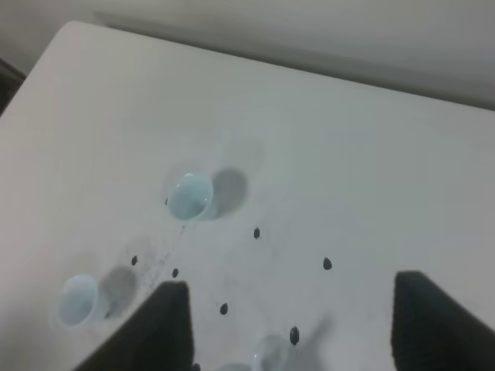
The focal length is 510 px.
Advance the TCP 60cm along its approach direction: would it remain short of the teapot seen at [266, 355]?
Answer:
Nope
